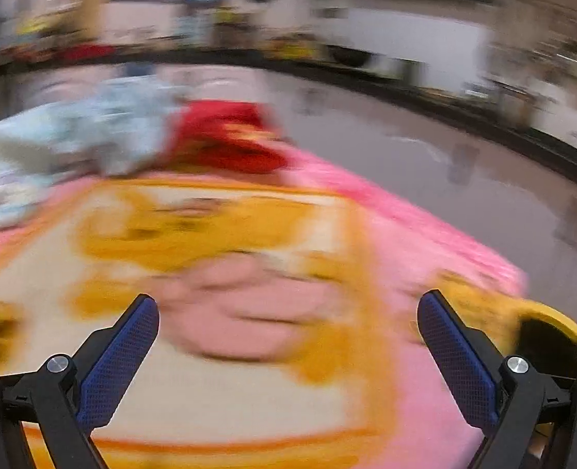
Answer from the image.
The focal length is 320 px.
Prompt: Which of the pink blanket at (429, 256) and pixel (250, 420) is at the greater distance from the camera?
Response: the pink blanket at (429, 256)

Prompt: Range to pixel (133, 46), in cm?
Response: about 152.5 cm

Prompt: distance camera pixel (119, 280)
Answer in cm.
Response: about 27.2 cm

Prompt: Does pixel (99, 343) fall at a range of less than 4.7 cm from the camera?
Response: no

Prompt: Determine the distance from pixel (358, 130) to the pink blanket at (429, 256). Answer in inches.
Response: about 34.6 in

